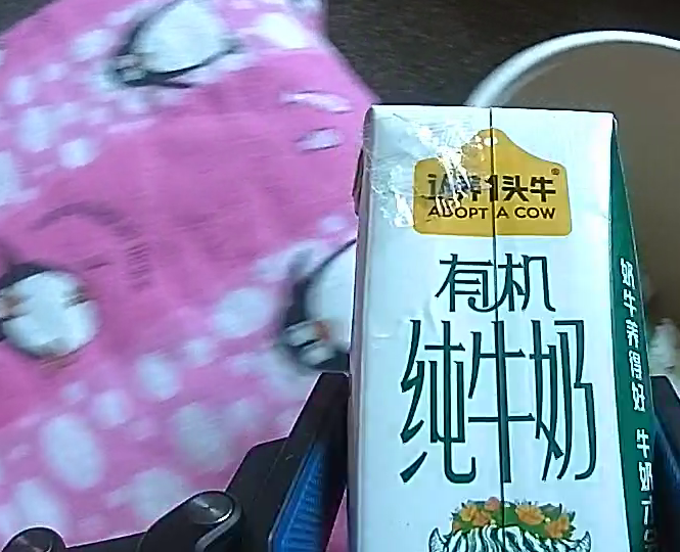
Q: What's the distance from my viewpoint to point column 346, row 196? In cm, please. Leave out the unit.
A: 21.0
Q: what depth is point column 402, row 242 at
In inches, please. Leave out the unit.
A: 4.0
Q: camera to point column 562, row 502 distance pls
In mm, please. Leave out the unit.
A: 83
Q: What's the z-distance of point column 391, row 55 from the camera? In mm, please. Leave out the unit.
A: 899
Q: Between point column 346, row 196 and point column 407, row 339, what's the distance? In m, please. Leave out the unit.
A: 0.120
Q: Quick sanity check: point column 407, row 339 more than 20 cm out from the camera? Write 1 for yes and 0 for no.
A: 0
